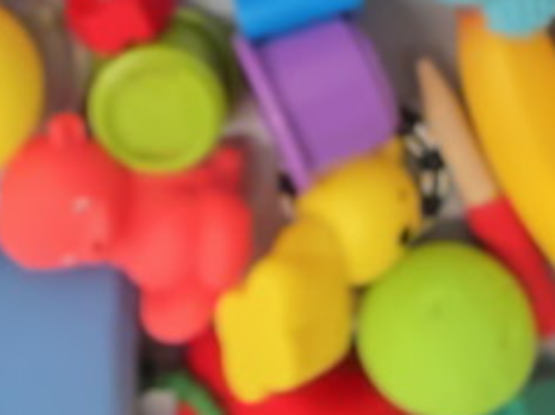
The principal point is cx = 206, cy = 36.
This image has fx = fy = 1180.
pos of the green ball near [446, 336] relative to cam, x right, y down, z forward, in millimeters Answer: (80, 100, 392)
